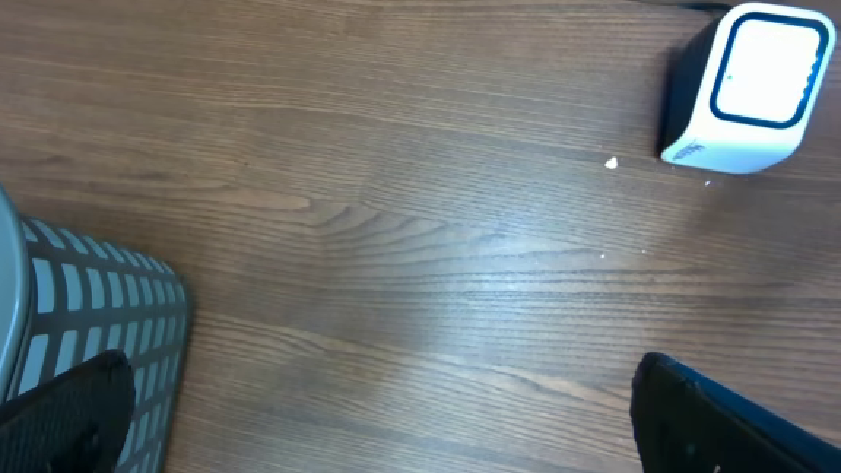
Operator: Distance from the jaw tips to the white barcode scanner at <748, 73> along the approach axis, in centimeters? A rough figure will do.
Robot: 32 cm more.
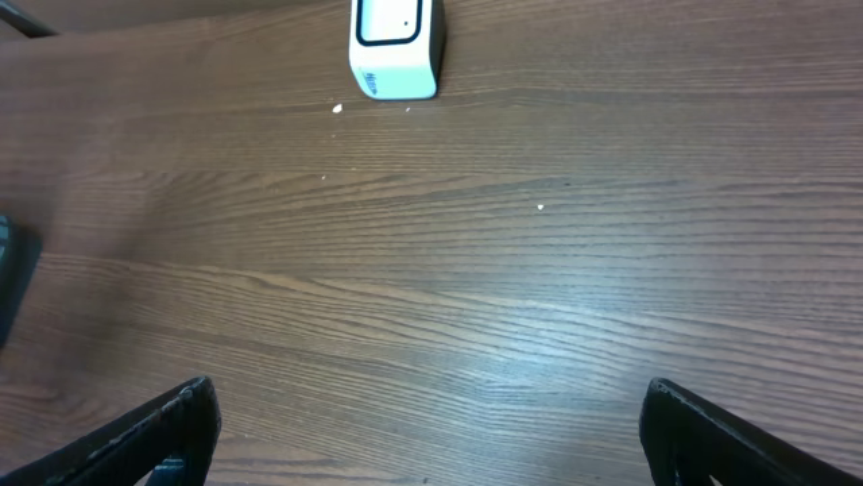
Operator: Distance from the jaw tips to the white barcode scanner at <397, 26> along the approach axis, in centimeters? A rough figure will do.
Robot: 42 cm more.
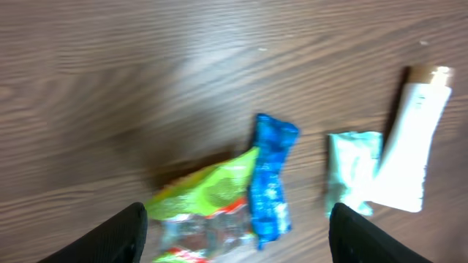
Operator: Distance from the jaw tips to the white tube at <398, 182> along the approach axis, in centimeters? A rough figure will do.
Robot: 21 cm more.
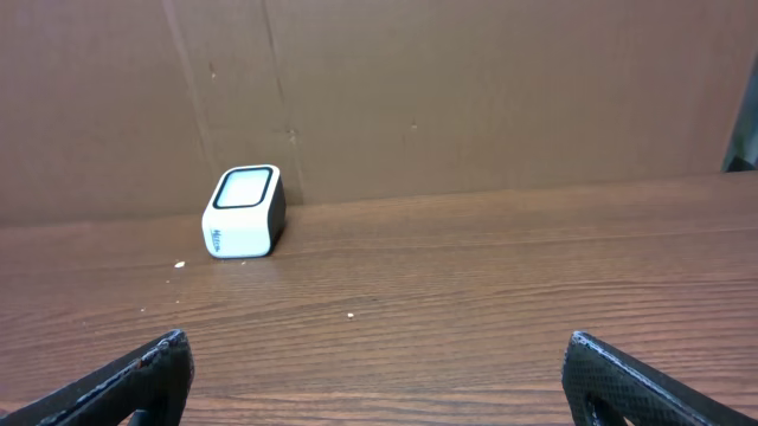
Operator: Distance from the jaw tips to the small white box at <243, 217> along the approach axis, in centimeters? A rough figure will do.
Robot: 37 cm more.
